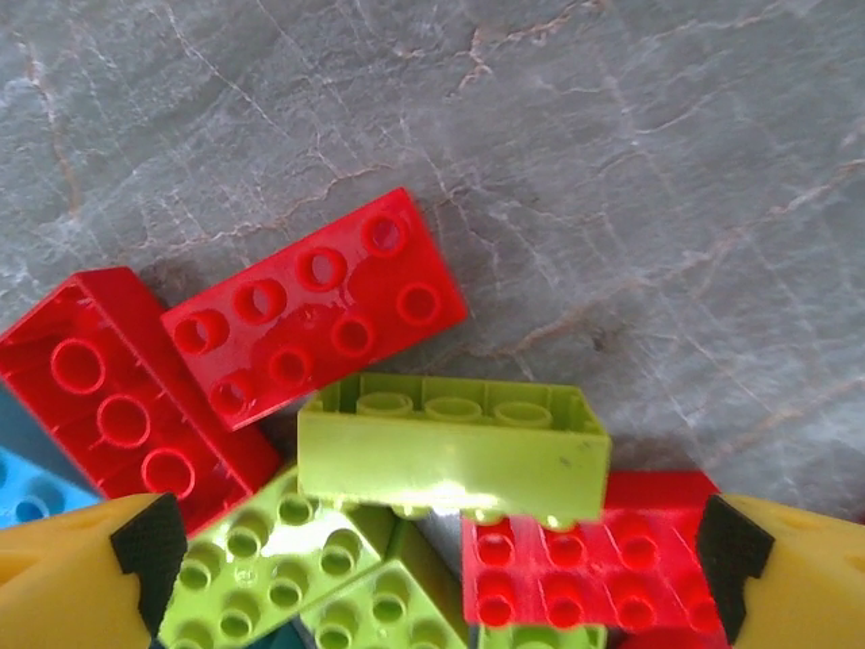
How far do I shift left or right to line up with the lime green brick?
right by 0.1 inches
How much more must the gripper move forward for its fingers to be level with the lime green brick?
0.7 inches
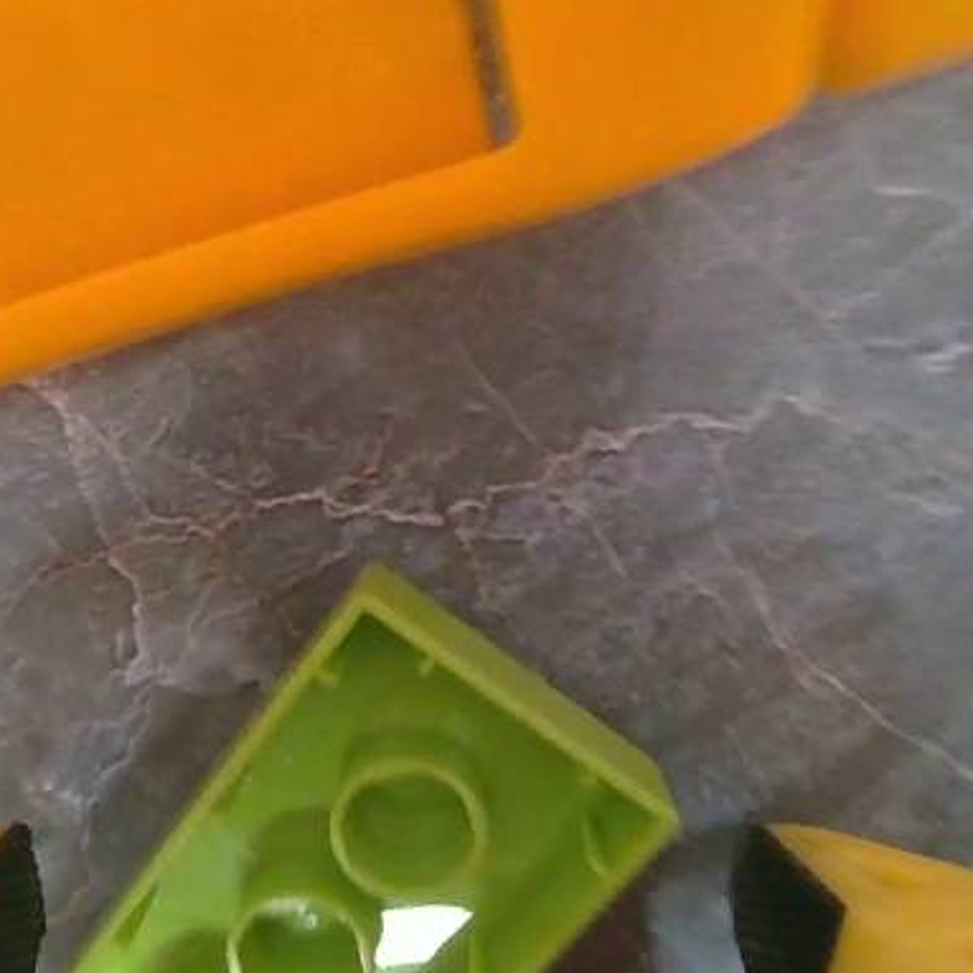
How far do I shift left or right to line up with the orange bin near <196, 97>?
left by 0.4 inches
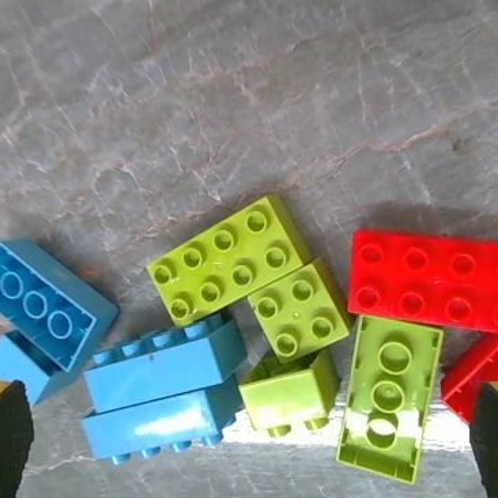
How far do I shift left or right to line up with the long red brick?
right by 2.8 inches
